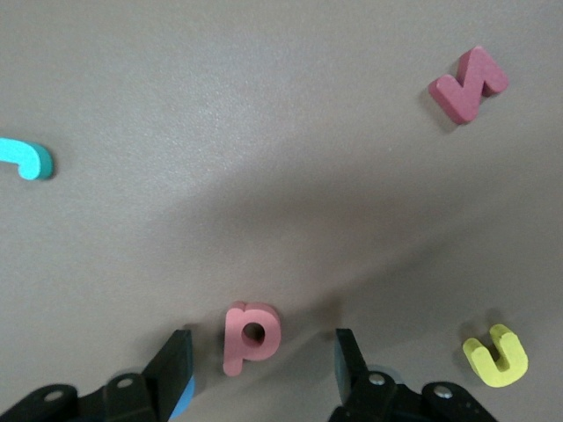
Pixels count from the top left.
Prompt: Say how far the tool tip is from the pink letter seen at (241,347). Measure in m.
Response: Measured from the fingertips, the pink letter seen at (241,347) is 0.015 m away.

